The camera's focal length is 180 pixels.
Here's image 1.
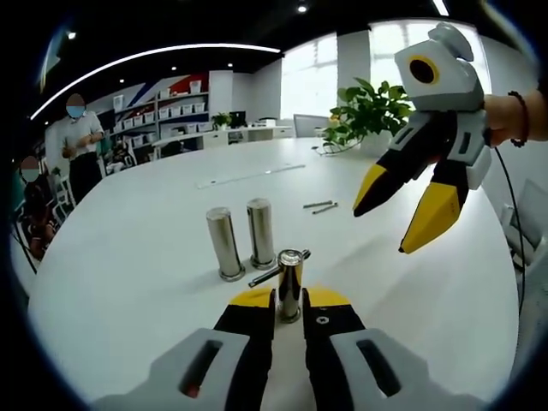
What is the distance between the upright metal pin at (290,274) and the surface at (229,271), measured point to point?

About 0.078 m

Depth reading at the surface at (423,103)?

About 0.108 m

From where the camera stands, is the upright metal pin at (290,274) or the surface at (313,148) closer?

The upright metal pin at (290,274)

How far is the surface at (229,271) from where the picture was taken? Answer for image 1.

About 0.150 m

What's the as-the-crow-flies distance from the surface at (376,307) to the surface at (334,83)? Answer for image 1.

About 3.510 m

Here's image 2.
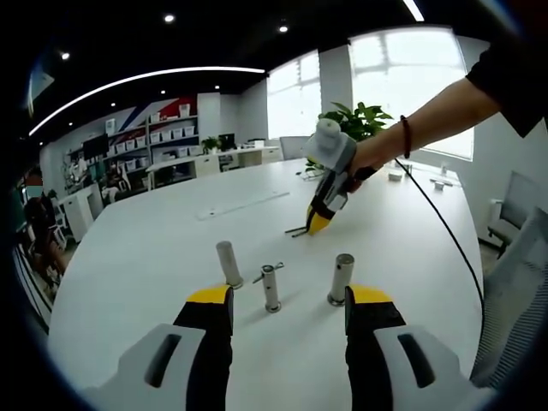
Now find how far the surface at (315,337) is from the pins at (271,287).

About 0.073 m

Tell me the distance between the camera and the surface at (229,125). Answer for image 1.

About 3.197 m

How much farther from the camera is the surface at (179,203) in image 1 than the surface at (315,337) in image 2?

0.144 m

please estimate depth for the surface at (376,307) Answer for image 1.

About 0.123 m

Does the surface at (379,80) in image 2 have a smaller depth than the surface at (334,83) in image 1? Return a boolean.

True

